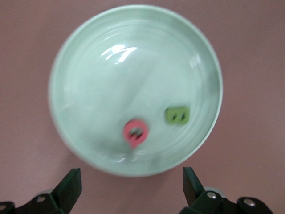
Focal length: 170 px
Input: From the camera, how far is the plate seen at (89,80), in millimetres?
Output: about 206 mm
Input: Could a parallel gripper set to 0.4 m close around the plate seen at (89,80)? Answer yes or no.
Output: yes
